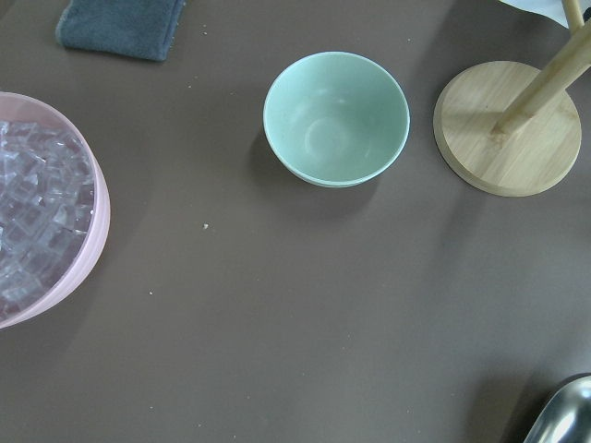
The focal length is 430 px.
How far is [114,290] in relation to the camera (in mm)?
409

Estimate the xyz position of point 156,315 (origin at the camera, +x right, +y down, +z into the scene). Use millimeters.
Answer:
(-132, 90, 404)

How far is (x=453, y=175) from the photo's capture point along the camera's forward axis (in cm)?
43.8

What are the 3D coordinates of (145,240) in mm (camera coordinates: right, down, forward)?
(-149, 20, 421)

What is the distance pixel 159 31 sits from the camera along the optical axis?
0.464 meters

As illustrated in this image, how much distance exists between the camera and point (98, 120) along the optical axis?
0.454 m

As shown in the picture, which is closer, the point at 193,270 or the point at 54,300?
the point at 54,300

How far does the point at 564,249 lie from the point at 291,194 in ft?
0.901

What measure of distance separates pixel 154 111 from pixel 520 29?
0.418m

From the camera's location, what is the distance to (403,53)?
474 mm

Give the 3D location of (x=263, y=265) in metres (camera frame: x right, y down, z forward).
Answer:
(-0.032, 0.044, 0.415)

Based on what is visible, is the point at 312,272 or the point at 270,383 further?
the point at 312,272

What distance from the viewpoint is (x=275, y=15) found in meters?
0.486

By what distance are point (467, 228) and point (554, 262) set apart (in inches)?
3.47

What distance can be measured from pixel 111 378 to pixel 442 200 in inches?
14.16

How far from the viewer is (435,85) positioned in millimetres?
464

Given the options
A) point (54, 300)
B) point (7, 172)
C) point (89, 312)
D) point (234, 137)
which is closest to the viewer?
point (54, 300)

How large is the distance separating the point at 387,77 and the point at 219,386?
326mm

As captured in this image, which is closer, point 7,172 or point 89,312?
point 7,172

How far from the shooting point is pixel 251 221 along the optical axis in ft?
1.398

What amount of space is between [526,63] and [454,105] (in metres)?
0.108

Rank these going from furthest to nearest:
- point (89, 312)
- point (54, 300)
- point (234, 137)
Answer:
point (234, 137) → point (89, 312) → point (54, 300)

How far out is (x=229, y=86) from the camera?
18.25 inches
